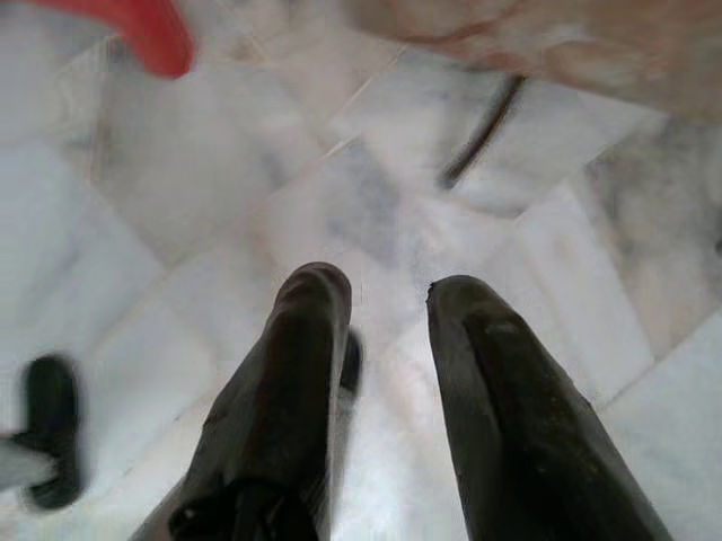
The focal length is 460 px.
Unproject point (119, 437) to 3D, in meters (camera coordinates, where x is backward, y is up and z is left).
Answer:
(-0.628, -0.238, 0.331)

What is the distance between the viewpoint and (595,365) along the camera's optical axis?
708mm

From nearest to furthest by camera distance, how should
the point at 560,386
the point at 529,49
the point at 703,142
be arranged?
1. the point at 560,386
2. the point at 529,49
3. the point at 703,142

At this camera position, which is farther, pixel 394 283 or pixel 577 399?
pixel 394 283

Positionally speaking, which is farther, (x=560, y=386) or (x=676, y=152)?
(x=676, y=152)

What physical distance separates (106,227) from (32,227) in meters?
0.099

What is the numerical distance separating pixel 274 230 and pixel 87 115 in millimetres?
313

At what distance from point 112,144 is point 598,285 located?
0.761 m

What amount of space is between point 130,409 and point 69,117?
1.386 feet

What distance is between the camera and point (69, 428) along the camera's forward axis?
60.9 cm

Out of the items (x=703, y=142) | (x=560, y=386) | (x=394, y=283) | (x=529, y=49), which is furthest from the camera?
(x=703, y=142)

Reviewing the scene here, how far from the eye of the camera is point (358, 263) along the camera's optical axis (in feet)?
2.224

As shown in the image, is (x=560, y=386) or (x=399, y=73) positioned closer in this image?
(x=560, y=386)

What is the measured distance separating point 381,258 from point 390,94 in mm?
252

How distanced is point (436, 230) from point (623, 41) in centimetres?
36.5

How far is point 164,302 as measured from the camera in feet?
2.117

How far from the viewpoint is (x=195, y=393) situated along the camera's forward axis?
642 mm

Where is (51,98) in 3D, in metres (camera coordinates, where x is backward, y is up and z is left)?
(-0.650, 0.238, 0.439)

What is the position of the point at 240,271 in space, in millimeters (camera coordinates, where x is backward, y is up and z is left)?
(-659, -8, 171)

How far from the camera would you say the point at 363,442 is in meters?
0.660

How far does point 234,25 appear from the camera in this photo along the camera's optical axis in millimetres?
682

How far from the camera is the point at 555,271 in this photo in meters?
0.708

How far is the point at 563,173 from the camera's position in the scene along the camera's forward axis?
2.368 ft
